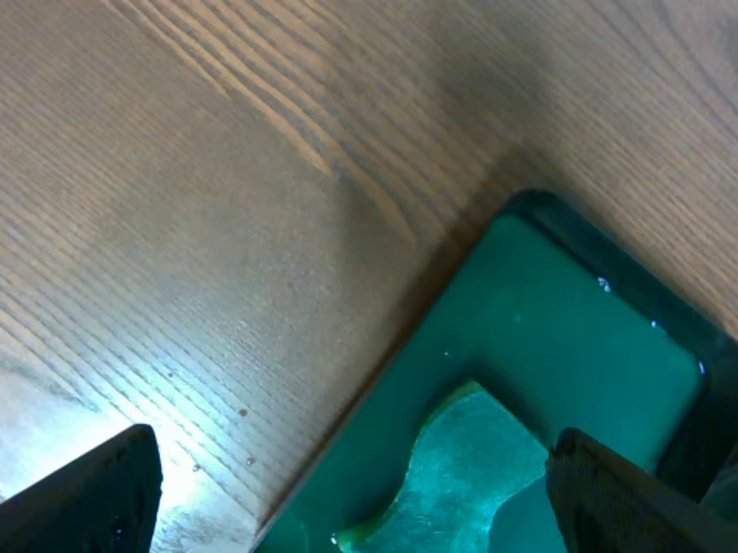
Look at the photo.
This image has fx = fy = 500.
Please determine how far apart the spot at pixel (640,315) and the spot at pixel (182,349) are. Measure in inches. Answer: 10.9 inches
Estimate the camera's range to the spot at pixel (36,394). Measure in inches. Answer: 10.3 inches
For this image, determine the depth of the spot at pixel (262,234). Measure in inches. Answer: 11.2 inches
